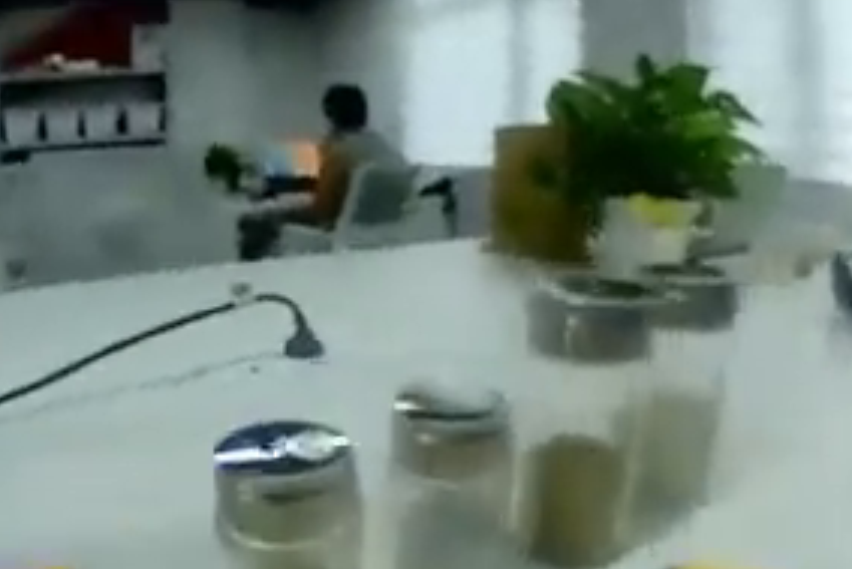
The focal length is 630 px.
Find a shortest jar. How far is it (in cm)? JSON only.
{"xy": [450, 492], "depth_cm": 20.9}
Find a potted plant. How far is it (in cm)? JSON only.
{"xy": [654, 146], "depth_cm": 87.9}
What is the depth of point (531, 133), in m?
1.094
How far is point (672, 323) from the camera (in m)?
0.274
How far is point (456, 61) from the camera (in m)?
3.830
